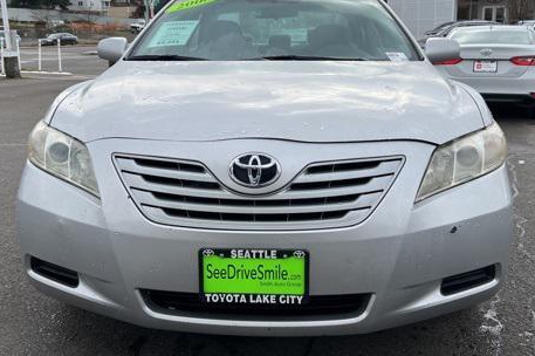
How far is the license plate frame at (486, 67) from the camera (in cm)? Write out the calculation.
Opposite edges: (473, 66), (497, 66)
Physical span ~ 32.5 cm
Span in pixels = 497 - 473 = 24 px
Focal length ~ 580 px
Depth = focal length * physical span / span in pixels = 580 * 32.5 / 24 = 785.4 cm
